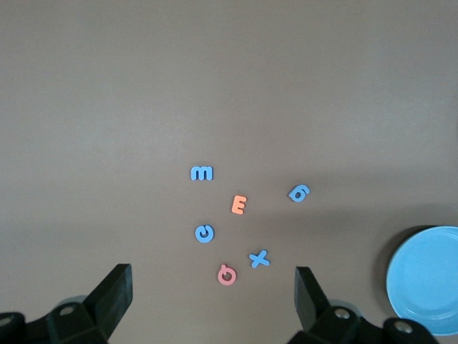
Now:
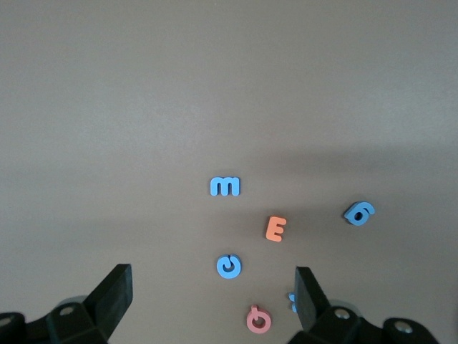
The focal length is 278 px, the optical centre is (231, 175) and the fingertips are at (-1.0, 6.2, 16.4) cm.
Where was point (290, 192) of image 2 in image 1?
[249, 177]
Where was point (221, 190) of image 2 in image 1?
[199, 176]
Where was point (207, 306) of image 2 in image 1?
[188, 265]
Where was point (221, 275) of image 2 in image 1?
[199, 240]
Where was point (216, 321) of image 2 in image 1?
[195, 276]
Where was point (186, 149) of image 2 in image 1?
[173, 146]
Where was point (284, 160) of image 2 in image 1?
[245, 154]
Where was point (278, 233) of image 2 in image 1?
[240, 207]
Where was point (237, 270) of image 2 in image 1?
[210, 236]
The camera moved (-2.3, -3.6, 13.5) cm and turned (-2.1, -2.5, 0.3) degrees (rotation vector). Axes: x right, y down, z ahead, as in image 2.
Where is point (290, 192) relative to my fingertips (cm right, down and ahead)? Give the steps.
In image 1: (249, 177)
Lens distortion: small
Without the rotation = (249, 177) rotated by (2.1, 2.5, -0.3) degrees = (261, 167)
Parallax in x = 261 - 290 = -29 px
Pixels from centre = 261 - 231 = 30 px
Depth = (focal length * move right - pixels from centre * move ahead) / parallax = (278 * (-2.3) - 30 * 13.5) / (-29) = (-639.4 - 405) / (-29) = -1044.4 / (-29) = 36.0 cm
Right of the camera = (x - centre x) * depth / focal length = (290 - 231) * 36.0 / 278 = 7.6 cm
Down from the camera = (y - centre y) * depth / focal length = (192 - 175) * 36.0 / 278 = 2.2 cm
From the fingertips = (right, down, depth) - fingertips = (7.6, 2.2, 36.0) - (-1.0, 6.2, 16.4) = (8.6, -4.0, 19.6) cm
Is that point where the fingertips would close? no
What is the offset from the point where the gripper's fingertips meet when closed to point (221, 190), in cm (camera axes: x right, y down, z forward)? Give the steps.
In image 1: (199, 176)
Lens distortion: small
Without the rotation = (199, 176) rotated by (2.1, 2.5, -0.3) degrees = (211, 166)
Parallax in y = 166 - 190 = -24 px
Pixels from centre = 166 - 175 = -9 px
Depth = (focal length * move down - pixels from centre * move ahead) / parallax = (278 * (-3.6) - (-9) * 13.5) / (-24) = (-1000.8 - (-121.5)) / (-24) = -879.3 / (-24) = 36.6 cm
Right of the camera = (x - centre x) * depth / focal length = (221 - 231) * 36.6 / 278 = -1.3 cm
Down from the camera = (y - centre y) * depth / focal length = (190 - 175) * 36.6 / 278 = 2.0 cm
From the fingertips = (right, down, depth) - fingertips = (-1.3, 2.0, 36.6) - (-1.0, 6.2, 16.4) = (-0.3, -4.2, 20.2) cm
Is that point where the fingertips would close? no
